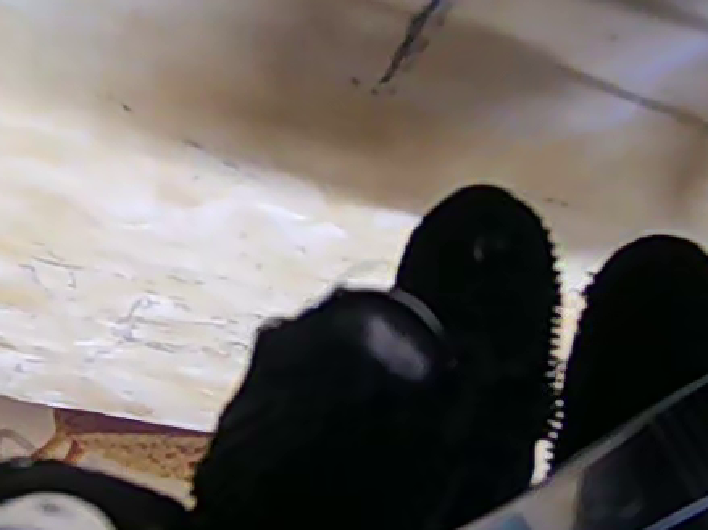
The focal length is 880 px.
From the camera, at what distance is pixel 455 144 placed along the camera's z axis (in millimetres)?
127

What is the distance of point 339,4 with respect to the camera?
4.04 inches

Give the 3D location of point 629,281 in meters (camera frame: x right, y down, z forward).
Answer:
(0.033, 0.002, 0.104)

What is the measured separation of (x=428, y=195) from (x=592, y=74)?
38 millimetres

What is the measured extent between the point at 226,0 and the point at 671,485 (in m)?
0.072

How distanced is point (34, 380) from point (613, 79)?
0.222m

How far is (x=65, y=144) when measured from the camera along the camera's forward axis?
139 mm

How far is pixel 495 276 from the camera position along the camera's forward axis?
0.096m

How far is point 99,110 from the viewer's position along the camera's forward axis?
12.9cm

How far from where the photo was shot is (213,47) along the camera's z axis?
0.113 meters

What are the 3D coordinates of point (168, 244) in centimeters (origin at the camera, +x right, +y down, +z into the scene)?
(-3.5, -0.4, 16.9)

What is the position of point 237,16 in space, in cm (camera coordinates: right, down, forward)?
(-1.3, -2.9, 10.7)

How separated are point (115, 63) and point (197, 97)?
0.011 meters

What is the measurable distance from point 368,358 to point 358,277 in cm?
9.9

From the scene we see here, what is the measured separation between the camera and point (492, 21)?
0.102 m

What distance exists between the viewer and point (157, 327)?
21.7 cm

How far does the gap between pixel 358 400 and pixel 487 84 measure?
5.5 cm

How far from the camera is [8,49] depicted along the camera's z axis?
117 millimetres
